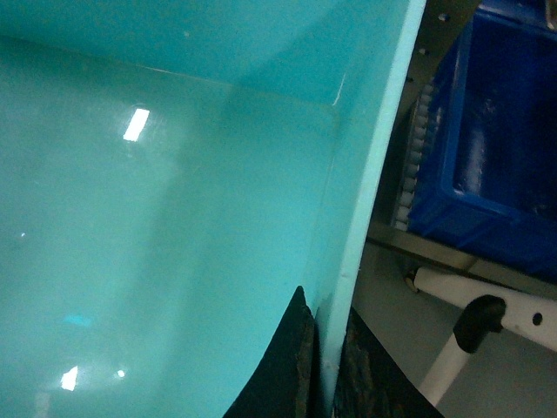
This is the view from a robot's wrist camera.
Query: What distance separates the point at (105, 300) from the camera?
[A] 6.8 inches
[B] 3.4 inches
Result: [A]
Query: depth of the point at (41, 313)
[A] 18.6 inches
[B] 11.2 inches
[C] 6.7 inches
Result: [C]
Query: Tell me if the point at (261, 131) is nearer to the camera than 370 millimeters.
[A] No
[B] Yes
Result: [B]
